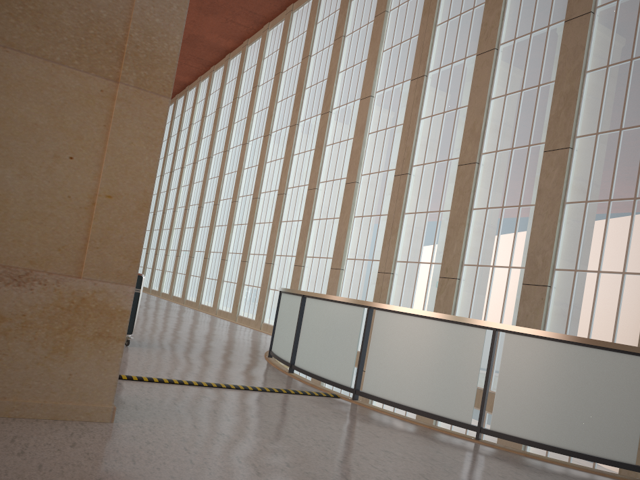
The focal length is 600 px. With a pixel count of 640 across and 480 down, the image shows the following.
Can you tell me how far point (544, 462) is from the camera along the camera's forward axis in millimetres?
8022

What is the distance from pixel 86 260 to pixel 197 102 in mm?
43608

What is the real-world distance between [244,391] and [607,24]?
41.5 feet

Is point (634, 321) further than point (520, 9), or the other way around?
point (520, 9)

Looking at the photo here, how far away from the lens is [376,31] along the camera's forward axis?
81.2ft

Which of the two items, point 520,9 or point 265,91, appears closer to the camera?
point 520,9

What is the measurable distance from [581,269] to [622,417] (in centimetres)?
677

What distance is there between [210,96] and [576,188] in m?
34.6

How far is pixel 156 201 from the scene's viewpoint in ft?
174

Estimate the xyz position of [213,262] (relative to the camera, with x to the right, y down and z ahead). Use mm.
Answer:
(-6613, 1392, 37109)

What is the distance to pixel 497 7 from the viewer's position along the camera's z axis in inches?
730

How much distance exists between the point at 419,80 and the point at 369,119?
322cm

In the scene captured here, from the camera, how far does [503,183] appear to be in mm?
16972

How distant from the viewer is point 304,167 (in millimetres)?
28414

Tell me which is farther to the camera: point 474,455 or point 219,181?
point 219,181

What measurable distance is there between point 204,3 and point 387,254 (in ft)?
73.1

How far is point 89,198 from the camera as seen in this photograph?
6.17m

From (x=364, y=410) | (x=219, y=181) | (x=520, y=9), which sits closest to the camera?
(x=364, y=410)

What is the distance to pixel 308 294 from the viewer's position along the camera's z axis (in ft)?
40.2

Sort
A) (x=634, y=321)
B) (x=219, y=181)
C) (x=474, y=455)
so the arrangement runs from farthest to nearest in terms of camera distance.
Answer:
(x=219, y=181) > (x=634, y=321) > (x=474, y=455)

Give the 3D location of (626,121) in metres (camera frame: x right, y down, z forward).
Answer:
(7.07, -2.72, 13.99)

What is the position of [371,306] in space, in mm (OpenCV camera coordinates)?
(902, 1156, 10389)

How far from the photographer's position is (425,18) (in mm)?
21812
